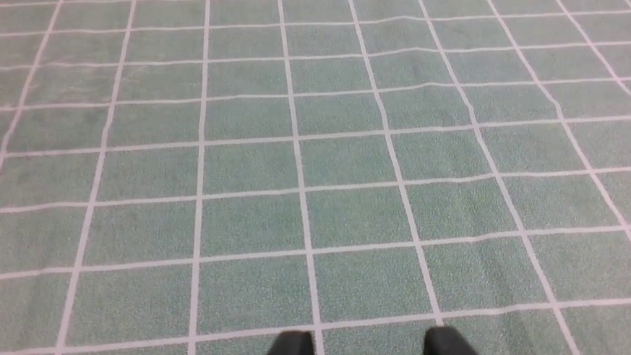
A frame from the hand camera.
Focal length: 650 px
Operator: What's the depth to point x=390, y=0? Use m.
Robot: 0.454
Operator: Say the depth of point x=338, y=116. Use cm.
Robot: 35.6
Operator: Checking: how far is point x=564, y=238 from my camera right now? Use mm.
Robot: 286
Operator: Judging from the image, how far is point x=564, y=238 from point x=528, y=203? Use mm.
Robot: 25
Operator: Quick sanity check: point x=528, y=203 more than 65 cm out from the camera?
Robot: No
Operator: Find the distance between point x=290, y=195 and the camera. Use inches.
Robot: 12.2
